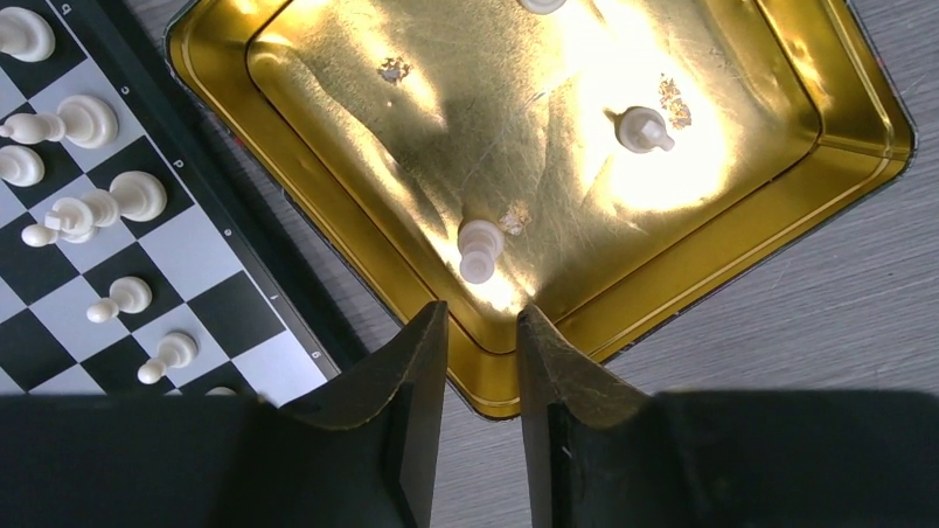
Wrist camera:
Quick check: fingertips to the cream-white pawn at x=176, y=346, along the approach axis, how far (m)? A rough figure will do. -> Around 0.03 meters to go.
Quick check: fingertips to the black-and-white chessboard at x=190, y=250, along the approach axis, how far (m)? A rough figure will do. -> Around 0.05 meters to go.
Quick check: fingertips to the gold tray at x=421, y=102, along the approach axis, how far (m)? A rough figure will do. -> Around 0.09 meters to go.
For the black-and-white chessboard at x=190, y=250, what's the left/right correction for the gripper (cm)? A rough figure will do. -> Probably 12 centimeters to the left.
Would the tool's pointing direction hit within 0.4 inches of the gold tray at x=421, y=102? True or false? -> False.
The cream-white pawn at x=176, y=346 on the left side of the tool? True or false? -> True.
